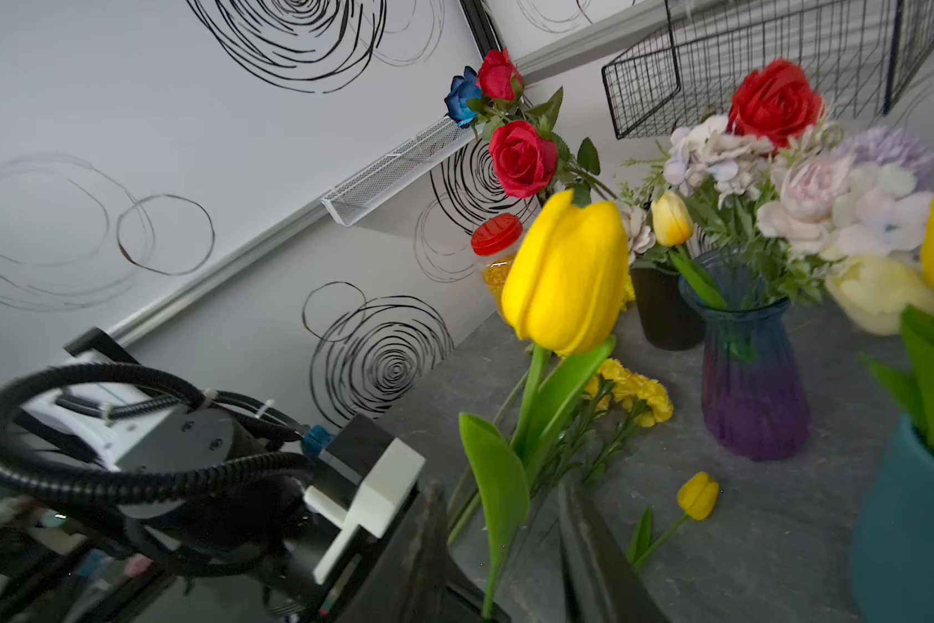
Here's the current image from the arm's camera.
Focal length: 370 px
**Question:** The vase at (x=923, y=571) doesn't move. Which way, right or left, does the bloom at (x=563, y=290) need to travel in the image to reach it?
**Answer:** Right.

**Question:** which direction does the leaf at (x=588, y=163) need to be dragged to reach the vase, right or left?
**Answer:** Right.

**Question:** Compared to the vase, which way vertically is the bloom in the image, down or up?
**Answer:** Up.

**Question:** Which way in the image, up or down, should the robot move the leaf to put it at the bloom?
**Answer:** Down.

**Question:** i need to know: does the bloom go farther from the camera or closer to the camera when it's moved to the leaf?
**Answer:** Farther.

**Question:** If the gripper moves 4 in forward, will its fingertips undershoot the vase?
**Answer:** No.

